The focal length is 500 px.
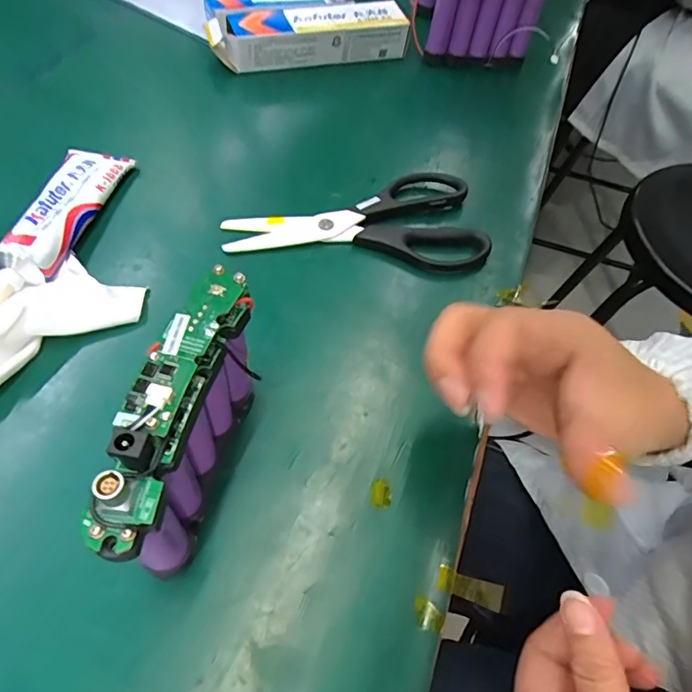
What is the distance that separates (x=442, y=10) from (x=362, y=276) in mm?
326

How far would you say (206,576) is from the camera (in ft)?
0.76

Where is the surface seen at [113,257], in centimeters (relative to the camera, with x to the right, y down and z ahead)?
(-15.7, -6.0, 33.6)

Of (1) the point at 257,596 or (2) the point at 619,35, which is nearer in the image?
(1) the point at 257,596

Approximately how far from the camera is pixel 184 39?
0.50 m

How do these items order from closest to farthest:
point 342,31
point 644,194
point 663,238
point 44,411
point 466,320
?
point 466,320
point 44,411
point 342,31
point 663,238
point 644,194

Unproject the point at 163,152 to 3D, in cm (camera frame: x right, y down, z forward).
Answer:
(-15.0, -15.9, 40.9)

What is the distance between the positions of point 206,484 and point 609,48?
1138mm

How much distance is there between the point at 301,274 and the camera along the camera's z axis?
0.34 m

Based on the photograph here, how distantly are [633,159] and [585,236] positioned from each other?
1.682 feet

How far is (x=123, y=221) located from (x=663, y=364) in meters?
0.35

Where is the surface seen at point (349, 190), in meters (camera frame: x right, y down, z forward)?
(0.003, -0.124, 0.397)

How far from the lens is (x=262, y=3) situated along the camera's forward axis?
0.49 meters

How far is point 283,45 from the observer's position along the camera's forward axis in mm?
460

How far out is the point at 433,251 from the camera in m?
0.36

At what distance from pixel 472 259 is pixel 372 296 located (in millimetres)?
80

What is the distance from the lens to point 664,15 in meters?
0.94

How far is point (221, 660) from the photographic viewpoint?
214 mm

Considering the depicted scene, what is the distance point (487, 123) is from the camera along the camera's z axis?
1.507 feet

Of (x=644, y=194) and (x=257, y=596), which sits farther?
(x=644, y=194)

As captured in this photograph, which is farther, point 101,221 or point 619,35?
point 619,35

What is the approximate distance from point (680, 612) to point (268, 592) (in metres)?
0.27

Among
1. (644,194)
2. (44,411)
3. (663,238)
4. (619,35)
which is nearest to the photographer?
(44,411)
